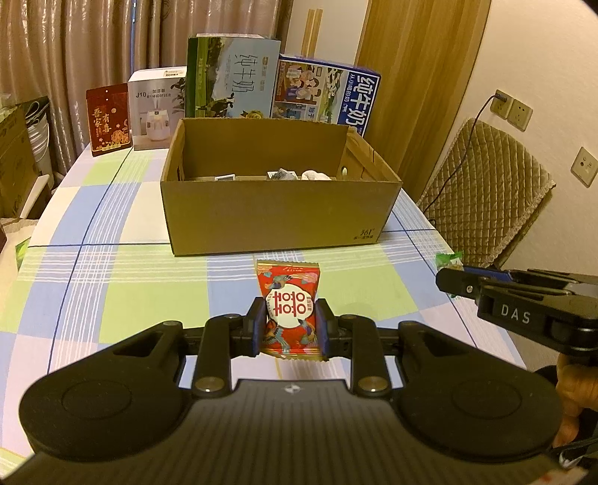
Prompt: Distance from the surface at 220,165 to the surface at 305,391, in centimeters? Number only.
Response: 52.7

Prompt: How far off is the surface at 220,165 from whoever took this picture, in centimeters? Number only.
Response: 53.3

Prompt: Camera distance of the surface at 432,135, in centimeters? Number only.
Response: 95.5

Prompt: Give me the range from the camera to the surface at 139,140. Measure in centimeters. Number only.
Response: 57.3

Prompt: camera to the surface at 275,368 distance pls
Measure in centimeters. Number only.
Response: 29.2

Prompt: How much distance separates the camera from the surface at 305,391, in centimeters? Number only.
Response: 5.9

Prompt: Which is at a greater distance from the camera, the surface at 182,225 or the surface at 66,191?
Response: surface at 66,191

